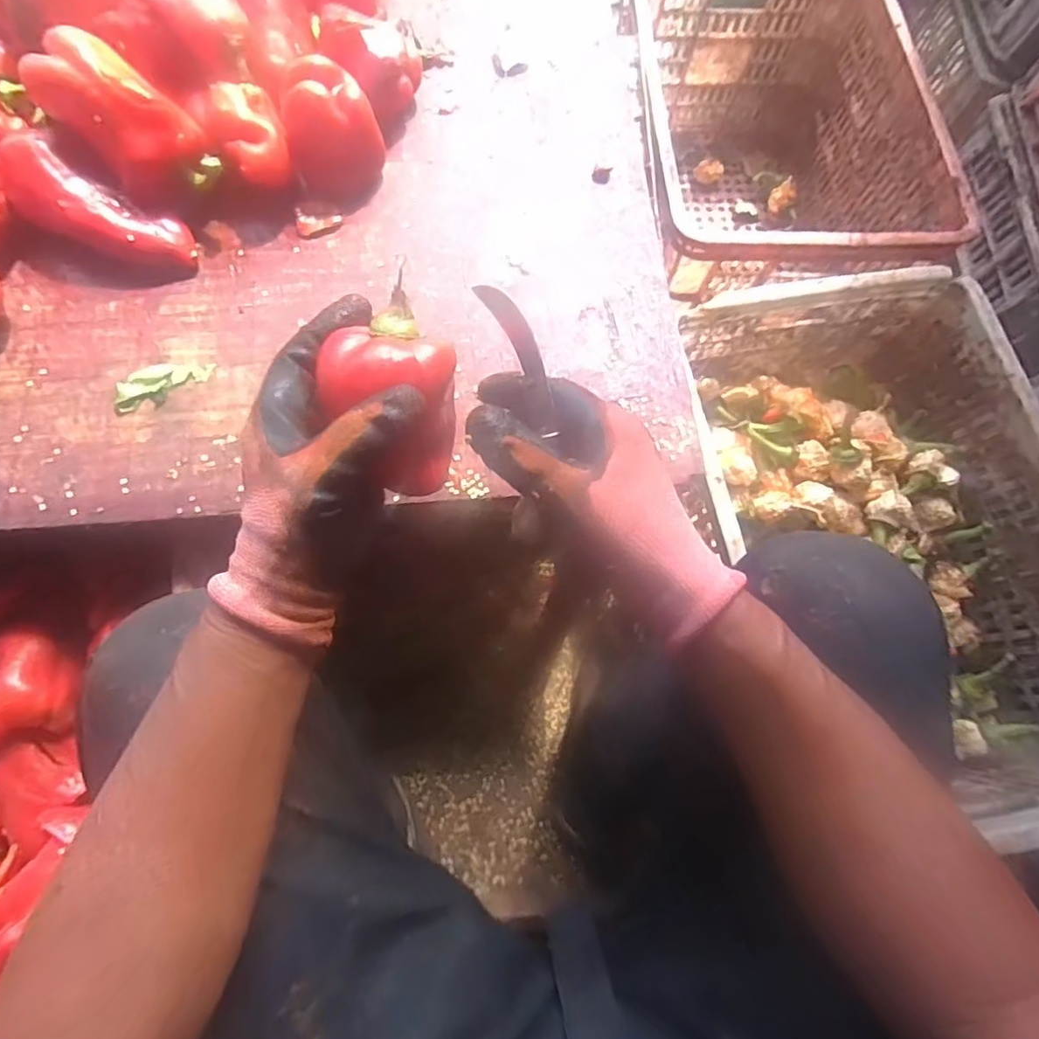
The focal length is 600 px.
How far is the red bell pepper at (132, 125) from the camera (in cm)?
50.1
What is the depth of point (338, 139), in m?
0.51
